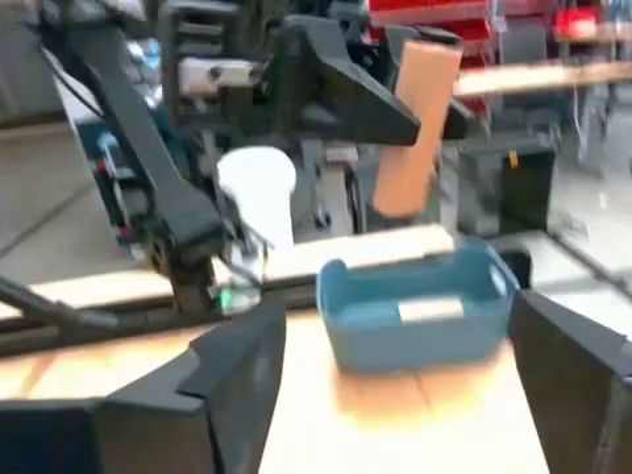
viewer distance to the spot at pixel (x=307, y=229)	269.1cm.
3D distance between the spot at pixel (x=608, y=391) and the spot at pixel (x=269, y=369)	6.1cm.
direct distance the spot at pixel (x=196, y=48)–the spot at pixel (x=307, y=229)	250.1cm.
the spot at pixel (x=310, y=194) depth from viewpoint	283.4cm.
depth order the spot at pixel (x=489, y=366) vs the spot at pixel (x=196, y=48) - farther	The spot at pixel (x=489, y=366).
